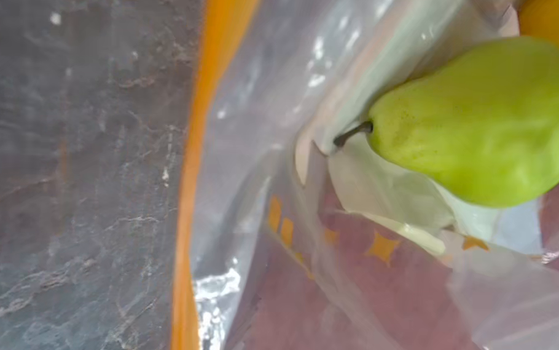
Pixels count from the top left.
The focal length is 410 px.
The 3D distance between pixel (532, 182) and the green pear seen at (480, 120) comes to 3.8 cm.
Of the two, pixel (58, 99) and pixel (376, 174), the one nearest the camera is pixel (58, 99).
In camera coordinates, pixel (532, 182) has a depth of 23.9 cm.
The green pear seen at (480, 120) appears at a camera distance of 23.4 cm.
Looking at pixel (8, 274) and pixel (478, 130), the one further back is pixel (478, 130).
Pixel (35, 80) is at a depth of 10.0 cm.
